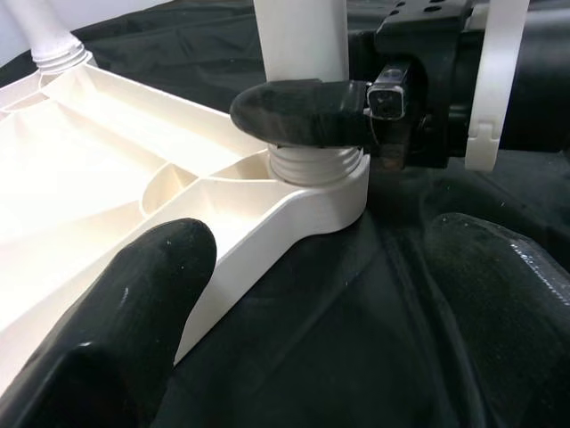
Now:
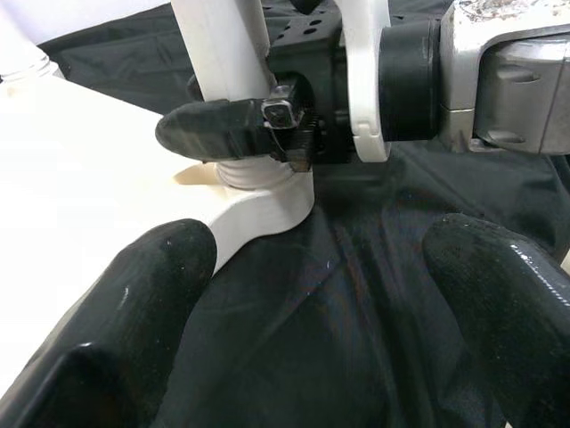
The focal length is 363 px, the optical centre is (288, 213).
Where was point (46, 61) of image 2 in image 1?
[81, 49]
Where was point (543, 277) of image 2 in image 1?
on the gripper
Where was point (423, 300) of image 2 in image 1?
hidden
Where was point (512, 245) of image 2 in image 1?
on the gripper
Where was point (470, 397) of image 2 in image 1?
hidden
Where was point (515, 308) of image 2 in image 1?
on the gripper
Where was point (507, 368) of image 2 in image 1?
on the gripper
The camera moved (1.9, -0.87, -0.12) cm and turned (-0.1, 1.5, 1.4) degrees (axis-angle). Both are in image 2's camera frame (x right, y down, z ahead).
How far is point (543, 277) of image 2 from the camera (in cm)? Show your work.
In image 1: it moves with the camera, so can't triangulate
Depth by eye ~ 6.2 cm
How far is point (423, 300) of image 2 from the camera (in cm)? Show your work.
In image 1: hidden, so can't triangulate
Depth by eye ~ 16.4 cm
